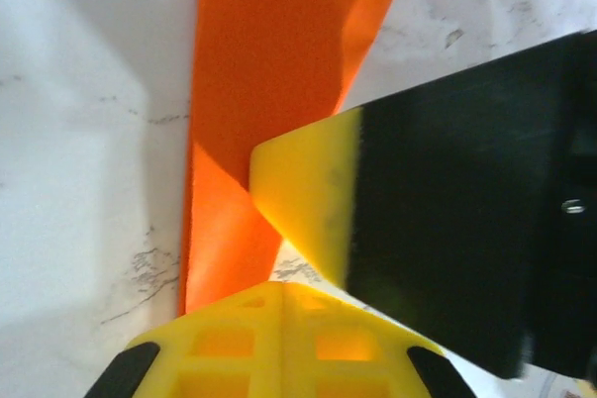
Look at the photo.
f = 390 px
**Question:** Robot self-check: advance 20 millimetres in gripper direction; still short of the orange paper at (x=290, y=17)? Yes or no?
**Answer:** yes

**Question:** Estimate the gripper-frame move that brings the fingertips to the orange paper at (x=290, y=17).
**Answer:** right 1 millimetre / up 60 millimetres / forward 46 millimetres

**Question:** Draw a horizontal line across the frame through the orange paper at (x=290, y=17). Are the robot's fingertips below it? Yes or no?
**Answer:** yes

